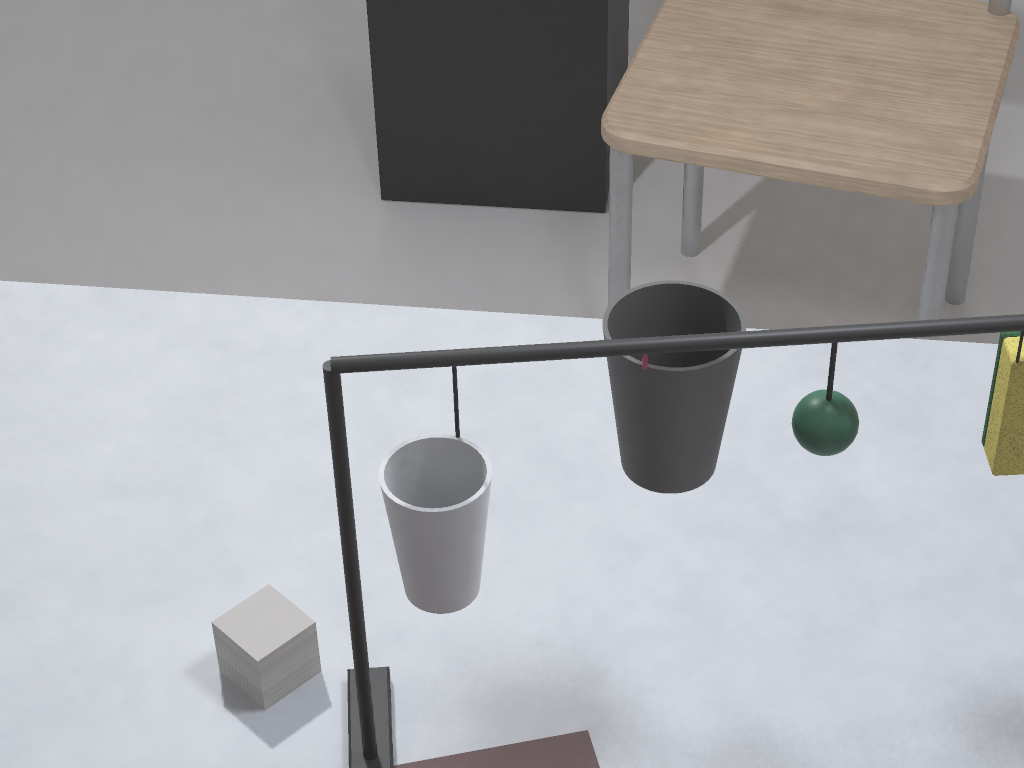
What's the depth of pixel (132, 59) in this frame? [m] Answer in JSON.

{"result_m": 3.40}

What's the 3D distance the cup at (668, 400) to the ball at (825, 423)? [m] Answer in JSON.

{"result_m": 0.09}

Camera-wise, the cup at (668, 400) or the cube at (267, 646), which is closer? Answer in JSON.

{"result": "cup"}

